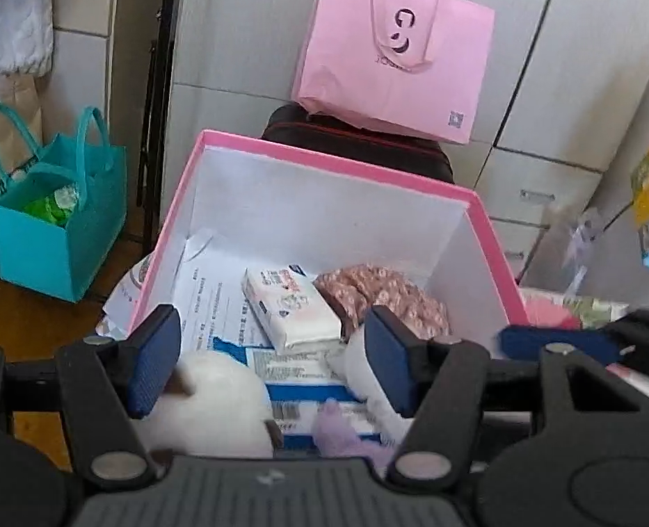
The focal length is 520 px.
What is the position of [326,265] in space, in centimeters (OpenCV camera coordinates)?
(0.2, 0.2, 39.8)

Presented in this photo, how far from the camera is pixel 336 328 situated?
1.081ft

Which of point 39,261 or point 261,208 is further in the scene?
point 39,261

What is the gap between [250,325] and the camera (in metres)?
0.354

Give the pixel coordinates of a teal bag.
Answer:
(53, 225)

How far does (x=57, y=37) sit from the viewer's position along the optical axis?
0.940 m

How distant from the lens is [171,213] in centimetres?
25.9

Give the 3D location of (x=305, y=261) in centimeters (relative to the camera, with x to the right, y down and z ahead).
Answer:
(-1.4, -0.2, 39.4)

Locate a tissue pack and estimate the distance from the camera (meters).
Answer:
(289, 309), 0.334 meters

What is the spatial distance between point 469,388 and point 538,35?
1021 millimetres

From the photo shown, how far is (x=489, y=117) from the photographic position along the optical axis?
1.025m

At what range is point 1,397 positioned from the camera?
7.5 centimetres

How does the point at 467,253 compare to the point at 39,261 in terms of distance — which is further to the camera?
the point at 39,261

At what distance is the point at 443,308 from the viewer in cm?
36.3

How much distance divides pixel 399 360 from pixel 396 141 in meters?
0.829

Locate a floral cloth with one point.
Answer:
(372, 295)

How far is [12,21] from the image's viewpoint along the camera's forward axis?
0.816 metres

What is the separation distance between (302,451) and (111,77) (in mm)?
1014

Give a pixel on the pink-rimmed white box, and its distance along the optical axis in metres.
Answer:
(330, 163), 0.344 metres

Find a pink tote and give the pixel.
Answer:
(393, 65)

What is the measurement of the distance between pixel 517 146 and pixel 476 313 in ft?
2.838

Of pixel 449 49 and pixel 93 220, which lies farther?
pixel 93 220
